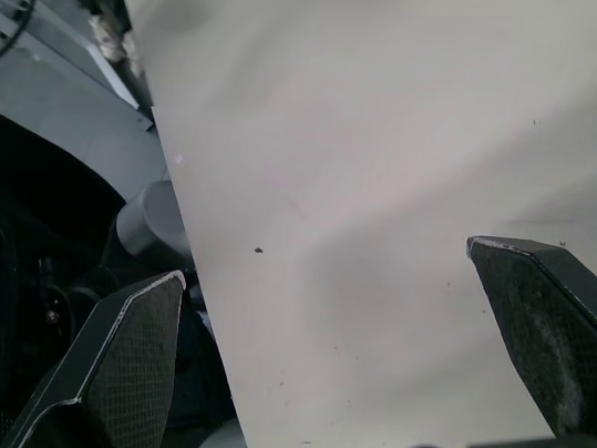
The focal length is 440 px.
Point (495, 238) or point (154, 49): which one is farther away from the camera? Point (154, 49).
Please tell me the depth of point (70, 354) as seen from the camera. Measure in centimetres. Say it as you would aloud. Seven centimetres.
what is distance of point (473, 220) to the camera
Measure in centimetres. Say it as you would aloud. Fourteen centimetres.
